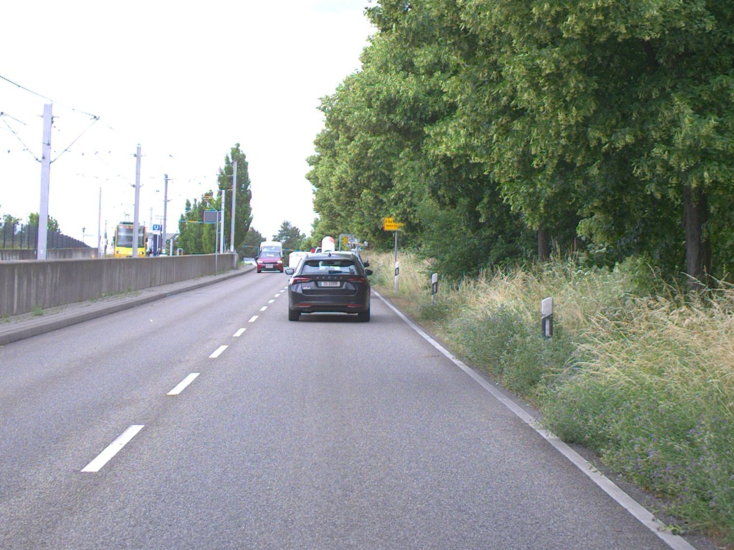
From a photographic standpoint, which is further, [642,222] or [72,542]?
[642,222]

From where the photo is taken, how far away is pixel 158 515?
9.69 meters

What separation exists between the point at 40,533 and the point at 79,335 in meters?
20.0

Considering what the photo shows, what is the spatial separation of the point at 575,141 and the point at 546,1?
2486 millimetres

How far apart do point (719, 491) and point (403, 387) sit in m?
9.83

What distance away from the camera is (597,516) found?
383 inches

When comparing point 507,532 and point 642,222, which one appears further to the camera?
point 642,222

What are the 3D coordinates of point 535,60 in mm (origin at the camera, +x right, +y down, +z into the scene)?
(1707, -2161, 16858)

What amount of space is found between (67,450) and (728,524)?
18.3 feet

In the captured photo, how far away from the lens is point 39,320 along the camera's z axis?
30.5m

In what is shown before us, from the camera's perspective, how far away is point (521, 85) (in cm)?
1764

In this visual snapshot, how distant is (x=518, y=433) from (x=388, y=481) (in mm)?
3112

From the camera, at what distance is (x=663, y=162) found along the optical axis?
16.9m

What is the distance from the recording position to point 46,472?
11.6m

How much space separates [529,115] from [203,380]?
4.98 meters

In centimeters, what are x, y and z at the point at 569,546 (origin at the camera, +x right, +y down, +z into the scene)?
(106, 142, 874)

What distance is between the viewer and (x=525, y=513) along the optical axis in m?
9.79

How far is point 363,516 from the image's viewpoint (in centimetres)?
967

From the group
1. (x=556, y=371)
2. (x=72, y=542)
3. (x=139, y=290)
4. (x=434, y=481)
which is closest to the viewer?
(x=72, y=542)

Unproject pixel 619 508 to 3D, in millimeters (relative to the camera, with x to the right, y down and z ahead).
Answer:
(1522, 1397, 10041)

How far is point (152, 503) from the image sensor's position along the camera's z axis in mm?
10038

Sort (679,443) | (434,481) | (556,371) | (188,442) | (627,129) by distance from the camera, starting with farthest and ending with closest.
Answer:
(627,129) > (556,371) > (188,442) > (434,481) > (679,443)

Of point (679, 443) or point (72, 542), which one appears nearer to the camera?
point (72, 542)
